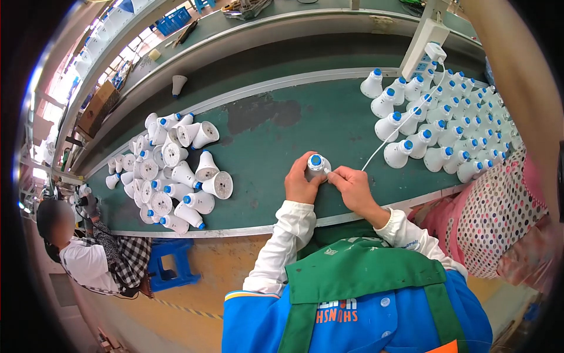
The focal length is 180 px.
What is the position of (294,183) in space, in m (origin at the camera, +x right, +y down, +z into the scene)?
(-0.004, 0.005, 0.347)

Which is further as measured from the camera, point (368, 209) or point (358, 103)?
point (358, 103)

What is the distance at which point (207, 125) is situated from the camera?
0.451 meters

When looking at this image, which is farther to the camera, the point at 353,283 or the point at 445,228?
the point at 445,228

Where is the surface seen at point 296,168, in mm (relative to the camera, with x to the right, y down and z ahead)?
(-2, -24, 358)

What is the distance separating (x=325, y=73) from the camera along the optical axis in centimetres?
46.1

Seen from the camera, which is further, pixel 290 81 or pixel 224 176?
pixel 290 81

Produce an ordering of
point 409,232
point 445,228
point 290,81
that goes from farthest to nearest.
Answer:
1. point 290,81
2. point 445,228
3. point 409,232

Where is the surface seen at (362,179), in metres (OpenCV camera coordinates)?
(0.121, -0.002, 0.317)

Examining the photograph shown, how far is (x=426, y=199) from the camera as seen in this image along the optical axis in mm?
366

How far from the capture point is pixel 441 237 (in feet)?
1.153

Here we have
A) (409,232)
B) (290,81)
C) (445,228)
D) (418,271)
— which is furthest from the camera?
(290,81)

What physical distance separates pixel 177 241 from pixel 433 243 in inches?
54.35

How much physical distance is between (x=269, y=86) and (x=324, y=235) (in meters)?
0.446

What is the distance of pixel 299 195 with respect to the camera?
342mm

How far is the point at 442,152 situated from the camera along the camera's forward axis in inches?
12.67

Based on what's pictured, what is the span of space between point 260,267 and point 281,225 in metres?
0.101

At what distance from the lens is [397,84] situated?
14.29 inches

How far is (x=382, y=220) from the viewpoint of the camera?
30.6cm

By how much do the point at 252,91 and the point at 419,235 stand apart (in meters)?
0.568

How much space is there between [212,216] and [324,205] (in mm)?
291

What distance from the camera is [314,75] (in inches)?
18.27

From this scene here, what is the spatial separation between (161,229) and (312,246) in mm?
453
